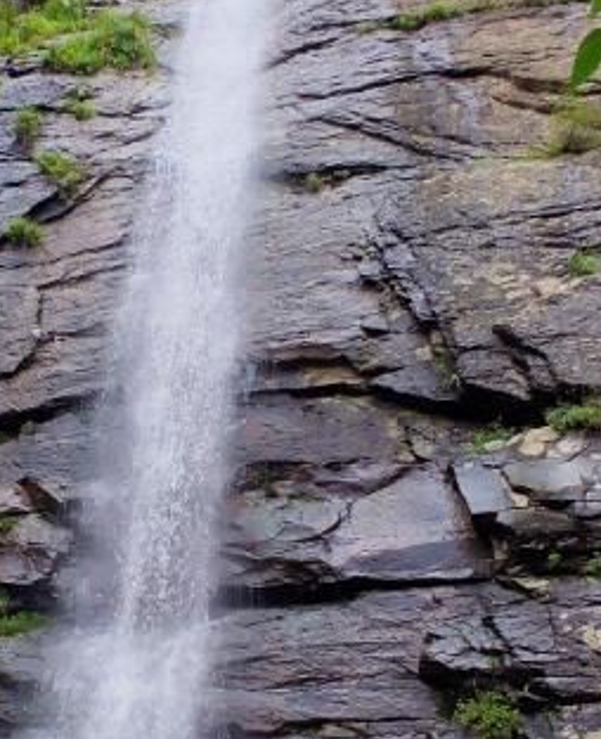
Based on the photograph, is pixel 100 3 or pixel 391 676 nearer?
pixel 391 676

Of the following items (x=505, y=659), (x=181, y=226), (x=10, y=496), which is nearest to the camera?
(x=505, y=659)

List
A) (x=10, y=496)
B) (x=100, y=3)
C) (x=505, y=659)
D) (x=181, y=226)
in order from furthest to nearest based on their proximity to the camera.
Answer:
1. (x=100, y=3)
2. (x=181, y=226)
3. (x=10, y=496)
4. (x=505, y=659)

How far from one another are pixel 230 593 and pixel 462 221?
3.91 meters

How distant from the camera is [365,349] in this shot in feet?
27.0

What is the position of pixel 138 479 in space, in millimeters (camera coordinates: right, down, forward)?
(-1337, 912, 7996)

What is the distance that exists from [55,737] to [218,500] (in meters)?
2.17

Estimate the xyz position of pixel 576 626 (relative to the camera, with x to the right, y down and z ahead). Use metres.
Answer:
(1.71, 1.61, 6.15)

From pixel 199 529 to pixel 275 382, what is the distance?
147cm

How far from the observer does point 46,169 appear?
1081 cm

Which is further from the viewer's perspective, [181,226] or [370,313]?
[181,226]

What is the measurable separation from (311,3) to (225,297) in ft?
17.9

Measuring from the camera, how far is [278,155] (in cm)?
1056

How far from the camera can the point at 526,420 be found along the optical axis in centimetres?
747

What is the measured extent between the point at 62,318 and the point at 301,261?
7.48 feet

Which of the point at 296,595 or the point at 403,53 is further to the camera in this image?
the point at 403,53

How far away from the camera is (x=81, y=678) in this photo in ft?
22.5

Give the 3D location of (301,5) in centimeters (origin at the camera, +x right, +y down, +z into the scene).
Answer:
(-3, -448, 1310)

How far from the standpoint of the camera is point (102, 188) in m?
10.7

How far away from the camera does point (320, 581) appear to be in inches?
271

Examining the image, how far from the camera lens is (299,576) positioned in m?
6.95

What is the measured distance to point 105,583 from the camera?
24.4 ft

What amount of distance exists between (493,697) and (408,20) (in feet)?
26.4
